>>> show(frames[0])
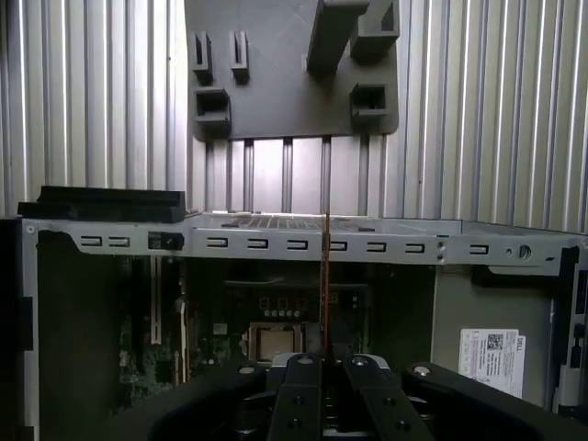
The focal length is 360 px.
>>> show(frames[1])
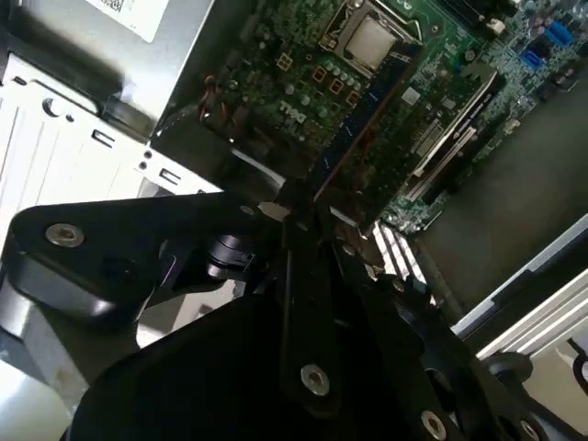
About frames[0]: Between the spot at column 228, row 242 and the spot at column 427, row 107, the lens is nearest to the spot at column 228, row 242.
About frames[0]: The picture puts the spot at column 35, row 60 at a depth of 34.5 cm.
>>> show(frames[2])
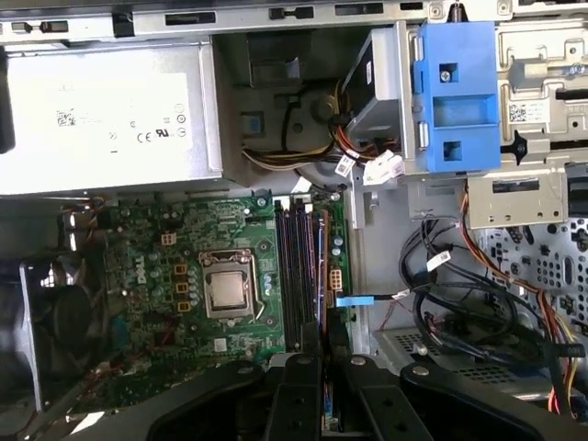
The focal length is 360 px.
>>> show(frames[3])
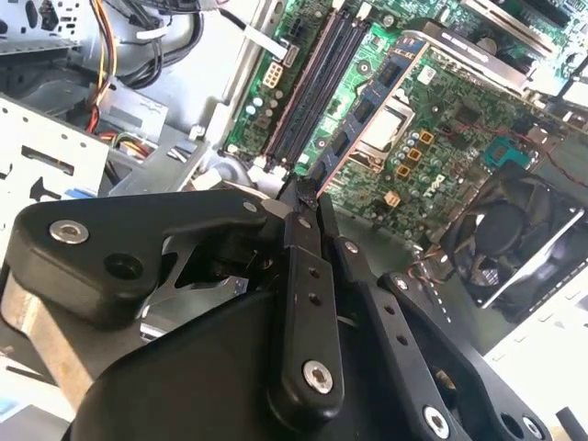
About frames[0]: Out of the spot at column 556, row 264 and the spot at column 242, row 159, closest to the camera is the spot at column 556, row 264.
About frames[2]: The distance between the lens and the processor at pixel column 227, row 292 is 35.3 cm.
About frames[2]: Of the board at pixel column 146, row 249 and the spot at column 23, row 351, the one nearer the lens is the spot at column 23, row 351.
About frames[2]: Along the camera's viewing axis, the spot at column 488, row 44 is 20.0 cm out.
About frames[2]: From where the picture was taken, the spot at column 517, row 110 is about 21.0 cm away.
